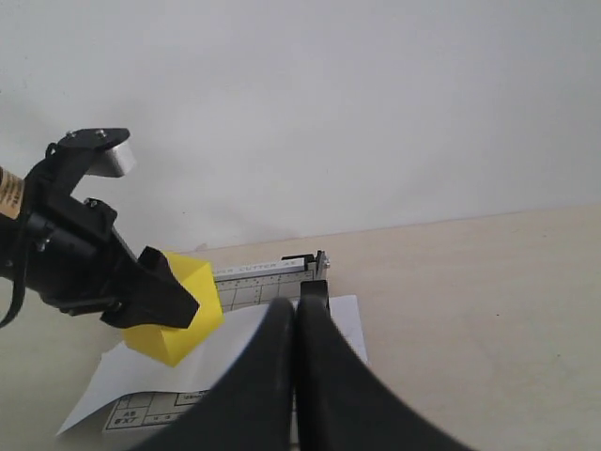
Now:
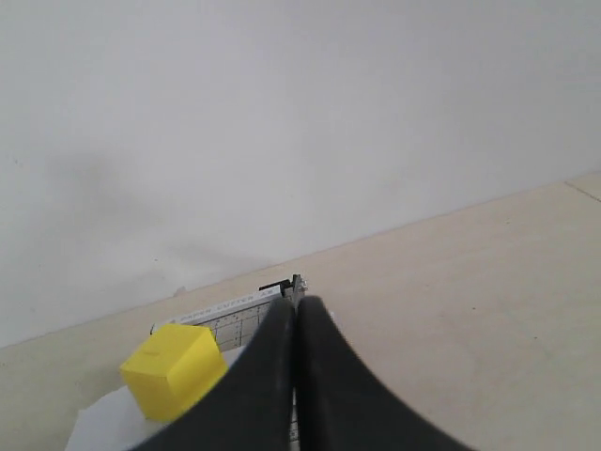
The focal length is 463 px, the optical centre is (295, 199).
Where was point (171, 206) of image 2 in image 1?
[207, 162]
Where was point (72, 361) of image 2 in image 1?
hidden
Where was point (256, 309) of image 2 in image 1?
[277, 277]
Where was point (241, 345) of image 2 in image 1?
[260, 309]
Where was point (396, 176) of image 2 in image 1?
[437, 169]
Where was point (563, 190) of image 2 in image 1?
out of view
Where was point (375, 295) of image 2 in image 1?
[396, 284]
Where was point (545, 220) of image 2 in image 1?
[582, 238]
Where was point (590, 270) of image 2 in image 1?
out of view
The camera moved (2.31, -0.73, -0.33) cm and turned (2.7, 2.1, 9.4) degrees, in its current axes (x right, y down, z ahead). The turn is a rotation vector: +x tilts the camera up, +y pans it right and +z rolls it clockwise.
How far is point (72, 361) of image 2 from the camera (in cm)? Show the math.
In image 1: hidden, so can't triangulate
Depth by eye ≈ 64.3 cm
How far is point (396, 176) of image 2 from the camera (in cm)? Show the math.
In image 1: (437, 169)
Lens distortion: small
Without the rotation = (437, 169) rotated by (-2.7, -2.1, -9.4) degrees = (413, 170)
Shift in x = 413 - 396 = 17 px
Pixels from centre = 413 - 295 = 118 px
Depth = (focal length · move right - pixels from centre · move ahead) / shift = (463 · 2.31 - 118 · (-0.33)) / 17 = (1069.53 - (-38.94)) / 17 = 1108.47 / 17 = 65.2 cm
